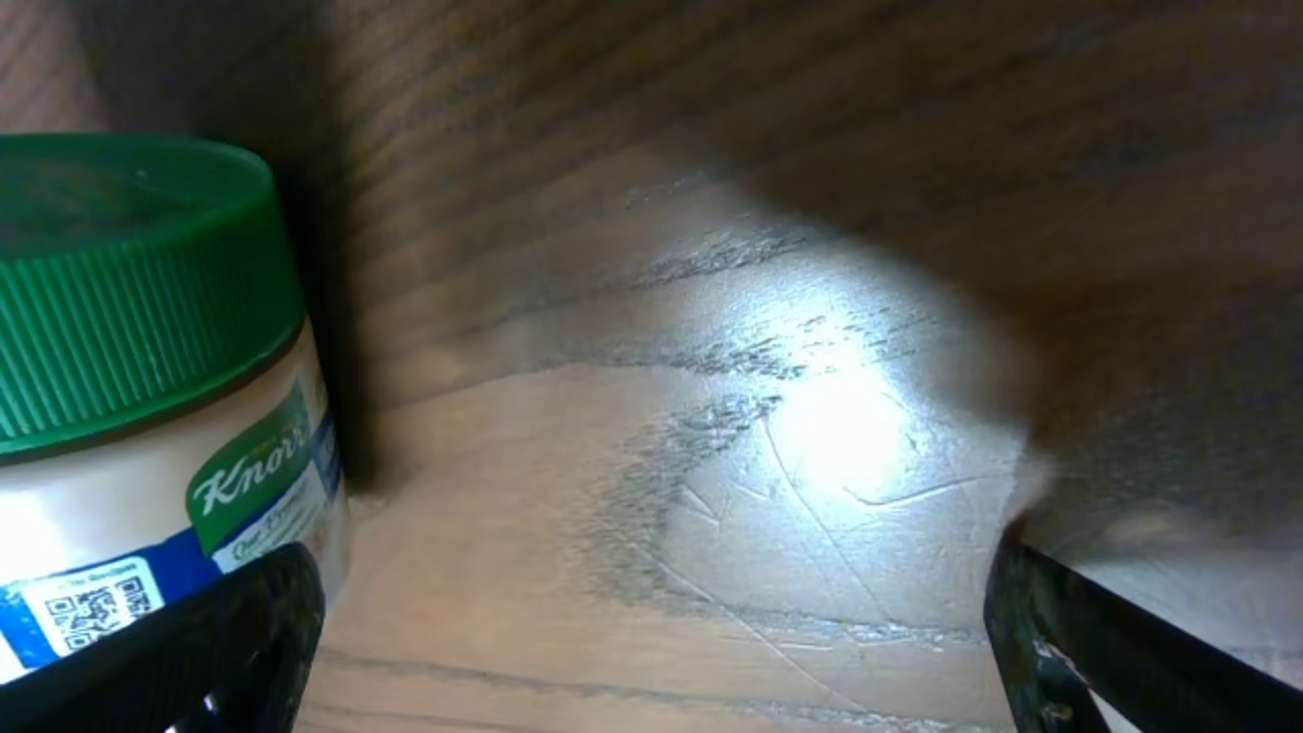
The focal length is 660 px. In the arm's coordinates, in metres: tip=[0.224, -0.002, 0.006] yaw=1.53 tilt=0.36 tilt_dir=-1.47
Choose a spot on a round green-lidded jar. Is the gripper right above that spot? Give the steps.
Round green-lidded jar: at (170, 459)
Where the gripper would land: (691, 509)
Gap right in the image ≈ -0.057 m
Gap up in the image ≈ 0.025 m
Image right, in the arm's axes = (cos(yaw), sin(yaw)) = (cos(1.53), sin(1.53)) = (0.041, 0.999)
Image up, in the arm's axes = (-sin(yaw), cos(yaw)) = (-0.999, 0.041)
Move = gap right × image right + gap up × image up = -0.057 × (0.041, 0.999) + 0.025 × (-0.999, 0.041) = (-0.027, -0.056) m
Goal = tip + move = (0.224, -0.002) + (-0.027, -0.056) = (0.197, -0.058) m
Length of the move = √((-0.027)² + (-0.056)²) = 0.062 m
Lined up (within 0.02 m)? 0.062 ≥ 0.02, so no
